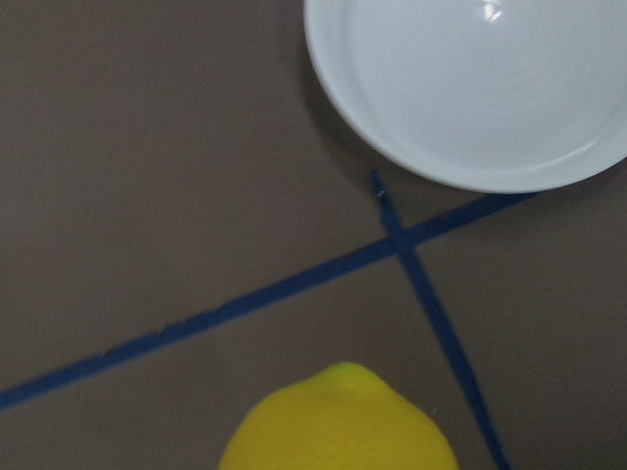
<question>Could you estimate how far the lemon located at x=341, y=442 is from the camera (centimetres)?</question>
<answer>Its depth is about 12.6 cm.</answer>
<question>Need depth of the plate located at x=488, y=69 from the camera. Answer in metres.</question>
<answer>I'd say 0.291 m.</answer>
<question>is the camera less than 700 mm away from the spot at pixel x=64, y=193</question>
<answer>yep</answer>
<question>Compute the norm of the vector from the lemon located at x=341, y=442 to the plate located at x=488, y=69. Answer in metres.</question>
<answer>Approximately 0.234 m.</answer>
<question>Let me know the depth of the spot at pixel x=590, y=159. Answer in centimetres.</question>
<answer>Approximately 27.6 cm.</answer>
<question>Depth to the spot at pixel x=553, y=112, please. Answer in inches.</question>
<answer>11.3 in.</answer>
